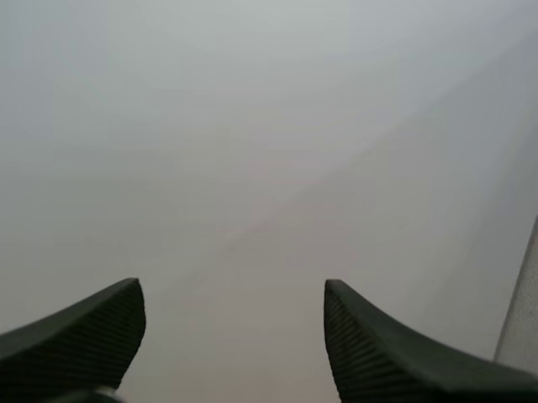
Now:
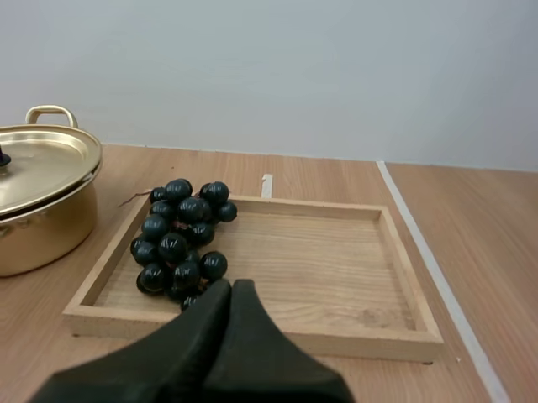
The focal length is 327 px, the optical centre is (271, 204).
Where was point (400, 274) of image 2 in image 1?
out of view
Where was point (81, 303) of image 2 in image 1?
out of view
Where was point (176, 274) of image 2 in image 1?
out of view
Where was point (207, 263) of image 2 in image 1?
out of view
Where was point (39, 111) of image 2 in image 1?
out of view
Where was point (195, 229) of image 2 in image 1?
out of view
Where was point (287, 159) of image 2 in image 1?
out of view
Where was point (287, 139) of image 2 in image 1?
out of view
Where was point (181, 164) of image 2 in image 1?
out of view
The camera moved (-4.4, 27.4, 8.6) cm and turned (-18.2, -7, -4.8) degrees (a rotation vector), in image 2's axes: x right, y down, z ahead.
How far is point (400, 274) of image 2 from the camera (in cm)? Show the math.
In image 1: out of view, so can't triangulate
Depth ~ 28.0 cm
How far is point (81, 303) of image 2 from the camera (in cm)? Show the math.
In image 1: out of view, so can't triangulate
Depth ~ 23.2 cm
